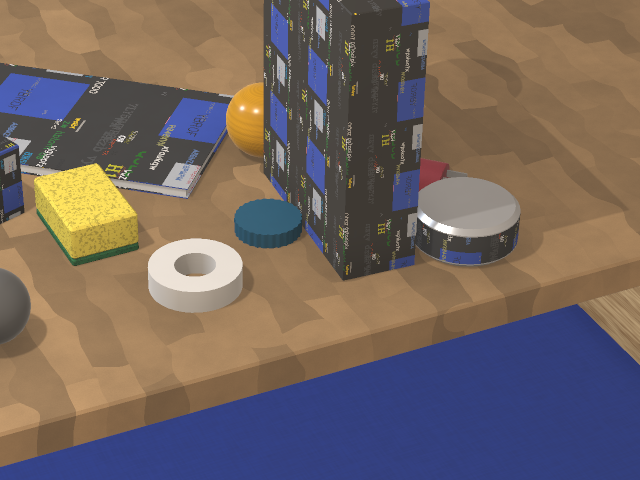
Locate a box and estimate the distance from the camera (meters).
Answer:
(348, 124), 1.258 meters

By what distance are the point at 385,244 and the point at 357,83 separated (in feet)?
0.486

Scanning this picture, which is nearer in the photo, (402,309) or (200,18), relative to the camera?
(402,309)

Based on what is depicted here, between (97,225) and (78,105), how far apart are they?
0.234 meters

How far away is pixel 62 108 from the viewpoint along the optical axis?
1532mm

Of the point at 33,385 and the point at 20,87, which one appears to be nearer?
the point at 33,385

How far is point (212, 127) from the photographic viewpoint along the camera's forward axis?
150.9cm

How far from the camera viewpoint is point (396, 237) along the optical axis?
52.47 inches

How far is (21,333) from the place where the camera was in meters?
1.272

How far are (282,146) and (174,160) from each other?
10.9cm

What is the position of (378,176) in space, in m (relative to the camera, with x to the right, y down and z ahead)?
(0.044, -0.047, 1.294)

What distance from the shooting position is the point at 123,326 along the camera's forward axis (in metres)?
1.281

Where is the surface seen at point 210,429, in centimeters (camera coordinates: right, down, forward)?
(-14.6, 25.2, 230.7)

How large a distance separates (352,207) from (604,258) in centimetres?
21.5

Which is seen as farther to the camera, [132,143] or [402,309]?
[132,143]

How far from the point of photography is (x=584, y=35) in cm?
169.2

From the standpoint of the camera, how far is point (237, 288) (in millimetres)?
1311

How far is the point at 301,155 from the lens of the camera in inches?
53.78
